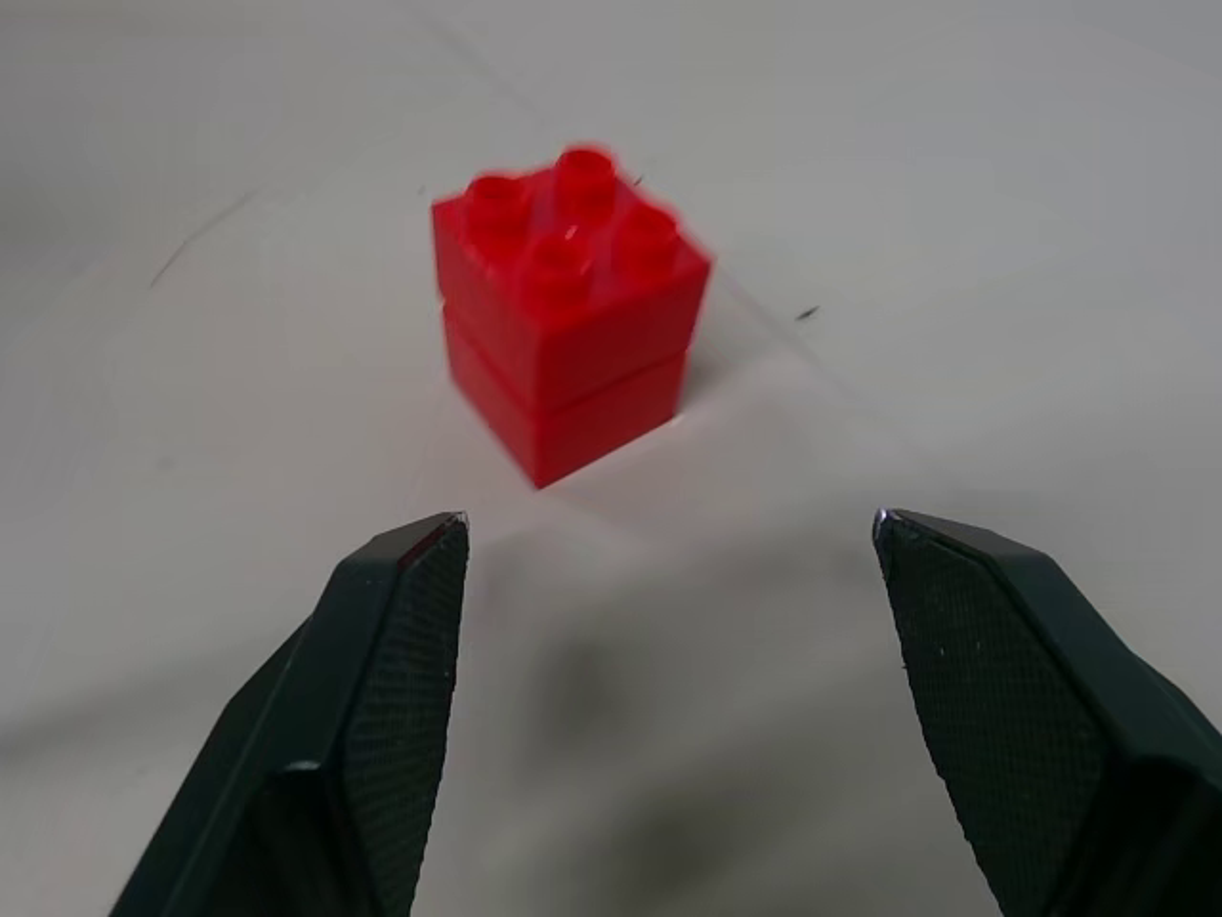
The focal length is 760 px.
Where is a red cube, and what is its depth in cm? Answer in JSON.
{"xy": [569, 277], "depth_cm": 11.1}
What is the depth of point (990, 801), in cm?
7.3
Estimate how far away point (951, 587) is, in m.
0.08
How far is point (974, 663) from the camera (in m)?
0.08
